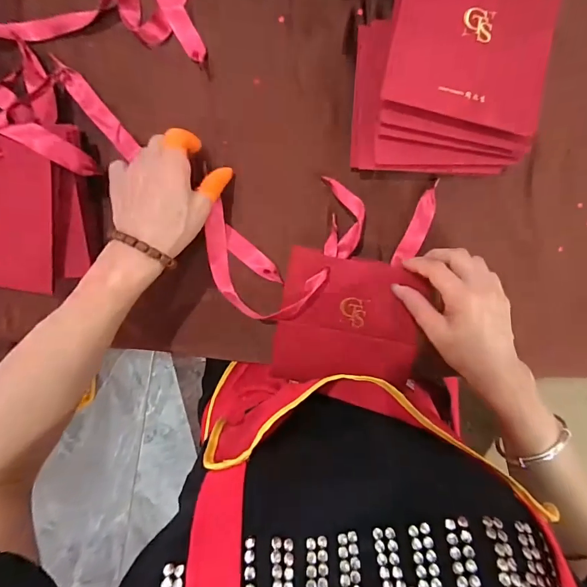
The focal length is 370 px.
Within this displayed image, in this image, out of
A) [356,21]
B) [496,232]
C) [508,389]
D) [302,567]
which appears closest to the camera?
[302,567]

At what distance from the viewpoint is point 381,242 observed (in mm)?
375

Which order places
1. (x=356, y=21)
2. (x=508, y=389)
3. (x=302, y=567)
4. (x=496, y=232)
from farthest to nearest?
(x=496, y=232) → (x=356, y=21) → (x=508, y=389) → (x=302, y=567)

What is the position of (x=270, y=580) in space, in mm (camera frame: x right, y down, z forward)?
(-9, 125, 181)

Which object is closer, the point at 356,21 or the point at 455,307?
the point at 455,307

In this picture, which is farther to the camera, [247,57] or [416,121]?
[247,57]

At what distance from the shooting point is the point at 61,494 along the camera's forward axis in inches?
40.39

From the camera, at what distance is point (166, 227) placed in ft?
0.985

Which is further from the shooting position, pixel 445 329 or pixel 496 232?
pixel 496 232

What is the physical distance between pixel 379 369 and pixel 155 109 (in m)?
0.340

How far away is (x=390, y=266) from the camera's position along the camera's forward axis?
339 mm

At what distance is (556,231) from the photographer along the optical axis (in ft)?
1.173

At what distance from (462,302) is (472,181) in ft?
0.530

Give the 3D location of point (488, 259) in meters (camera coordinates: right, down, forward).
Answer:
(0.217, -0.040, 0.391)

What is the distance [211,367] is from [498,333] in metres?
0.373

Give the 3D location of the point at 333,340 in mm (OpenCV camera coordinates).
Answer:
(42, 43, 374)

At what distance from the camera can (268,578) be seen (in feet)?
0.594

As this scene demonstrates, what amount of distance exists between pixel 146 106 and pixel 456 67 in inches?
11.52

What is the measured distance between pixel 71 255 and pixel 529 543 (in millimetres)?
402

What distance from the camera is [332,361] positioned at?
38.3cm

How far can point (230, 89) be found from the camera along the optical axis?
35.1 centimetres

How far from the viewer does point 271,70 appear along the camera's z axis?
34.5 centimetres

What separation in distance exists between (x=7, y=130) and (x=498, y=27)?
0.417 m
